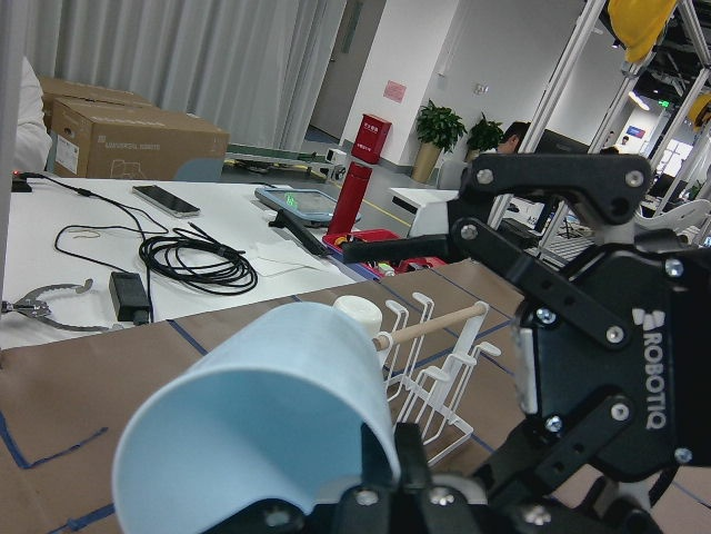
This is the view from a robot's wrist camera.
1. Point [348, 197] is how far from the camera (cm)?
Roughly 139.2 centimetres from the viewpoint.
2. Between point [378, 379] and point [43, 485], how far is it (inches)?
Somewhere around 16.3 inches.
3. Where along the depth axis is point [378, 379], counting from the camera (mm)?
The camera is 166 millimetres from point [378, 379].
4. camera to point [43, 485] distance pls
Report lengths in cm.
It's roughly 43.8 centimetres from the lens.
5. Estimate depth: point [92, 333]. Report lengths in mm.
The depth is 748 millimetres.
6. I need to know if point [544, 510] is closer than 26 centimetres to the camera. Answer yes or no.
Yes.
